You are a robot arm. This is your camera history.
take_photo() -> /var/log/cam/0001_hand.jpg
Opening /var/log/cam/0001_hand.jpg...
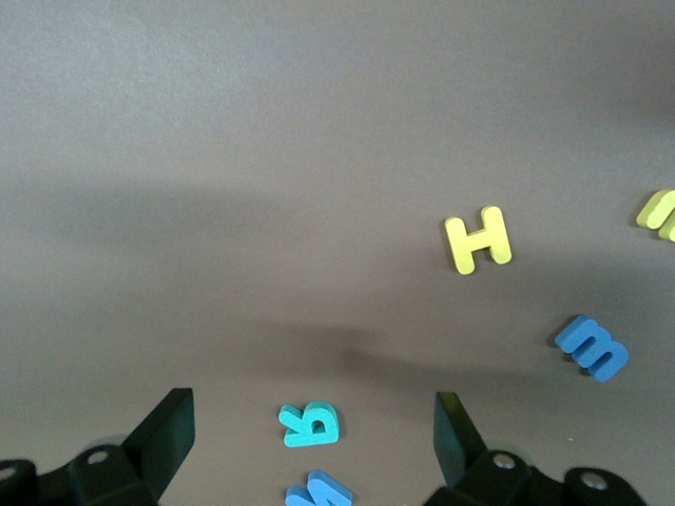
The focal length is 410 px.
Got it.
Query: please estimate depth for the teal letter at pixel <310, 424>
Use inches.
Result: 9.8 inches.
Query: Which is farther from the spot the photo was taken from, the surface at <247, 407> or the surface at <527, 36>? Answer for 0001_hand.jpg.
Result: The surface at <247, 407>.
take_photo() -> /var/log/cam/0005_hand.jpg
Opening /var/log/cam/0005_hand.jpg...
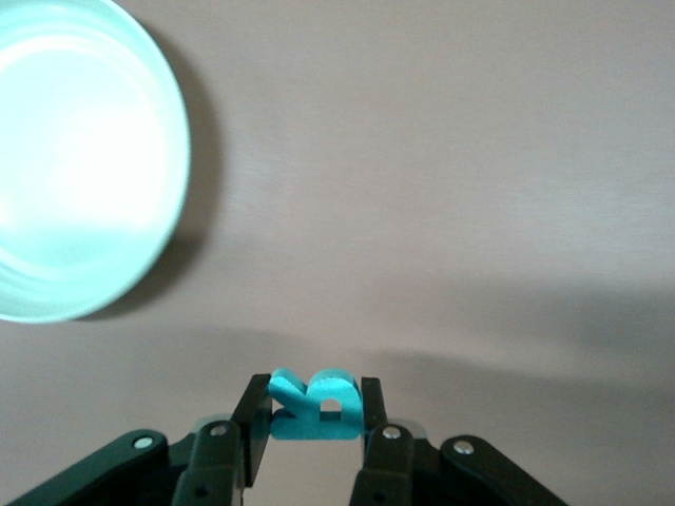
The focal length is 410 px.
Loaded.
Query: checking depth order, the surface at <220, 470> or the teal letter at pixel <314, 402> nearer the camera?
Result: The surface at <220, 470>.
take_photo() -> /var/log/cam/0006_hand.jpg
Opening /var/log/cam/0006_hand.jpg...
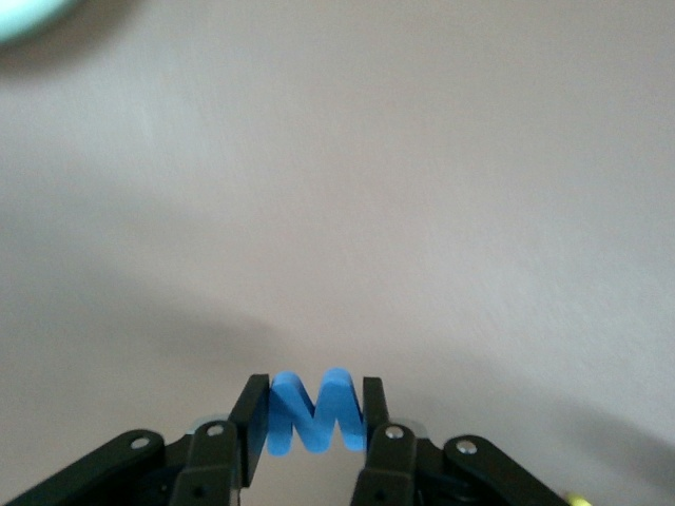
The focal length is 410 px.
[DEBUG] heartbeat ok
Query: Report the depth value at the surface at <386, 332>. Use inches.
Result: 9.7 inches.
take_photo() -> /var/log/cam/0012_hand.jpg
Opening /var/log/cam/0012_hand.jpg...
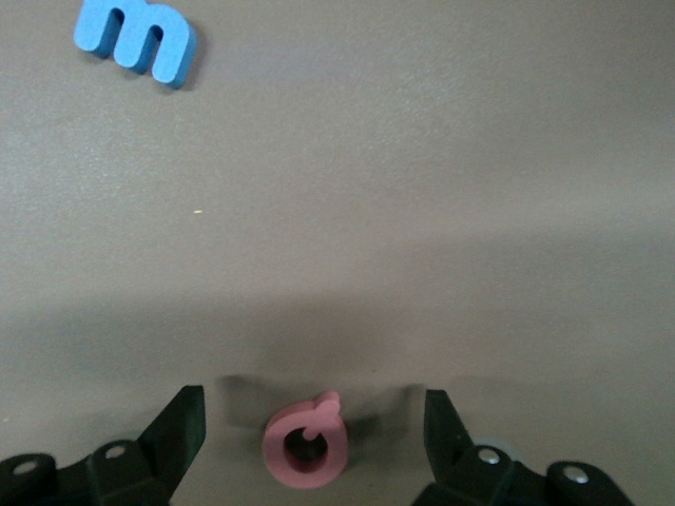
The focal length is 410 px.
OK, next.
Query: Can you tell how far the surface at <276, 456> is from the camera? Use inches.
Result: 5.9 inches.
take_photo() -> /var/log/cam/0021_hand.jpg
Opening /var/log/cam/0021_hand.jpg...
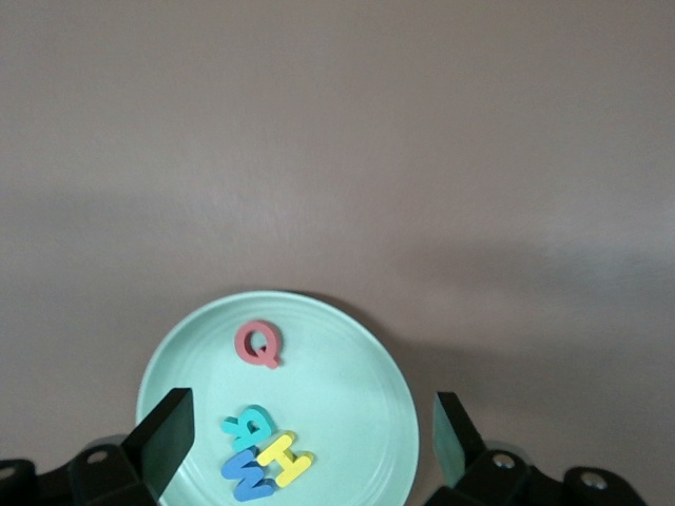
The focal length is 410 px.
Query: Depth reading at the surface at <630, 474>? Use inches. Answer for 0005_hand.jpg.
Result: 9.4 inches.
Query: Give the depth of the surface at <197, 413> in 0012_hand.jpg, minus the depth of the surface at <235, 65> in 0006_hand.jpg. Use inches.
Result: -3.6 inches.
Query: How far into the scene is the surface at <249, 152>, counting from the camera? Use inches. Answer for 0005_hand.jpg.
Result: 9.8 inches.
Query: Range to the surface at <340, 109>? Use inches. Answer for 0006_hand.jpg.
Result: 9.5 inches.
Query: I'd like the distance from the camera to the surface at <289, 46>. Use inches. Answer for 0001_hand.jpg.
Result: 8.2 inches.
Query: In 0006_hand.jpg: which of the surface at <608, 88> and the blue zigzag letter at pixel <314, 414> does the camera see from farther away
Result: The surface at <608, 88>.
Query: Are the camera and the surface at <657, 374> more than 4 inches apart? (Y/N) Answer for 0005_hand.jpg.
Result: Y.
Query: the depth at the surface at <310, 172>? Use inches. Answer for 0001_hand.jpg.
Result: 8.8 inches.
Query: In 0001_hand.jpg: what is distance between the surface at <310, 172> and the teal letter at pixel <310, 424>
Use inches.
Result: 5.9 inches.
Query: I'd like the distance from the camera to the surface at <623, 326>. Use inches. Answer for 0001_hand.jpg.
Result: 9.1 inches.
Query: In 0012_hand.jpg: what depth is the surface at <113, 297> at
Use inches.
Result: 6.0 inches.
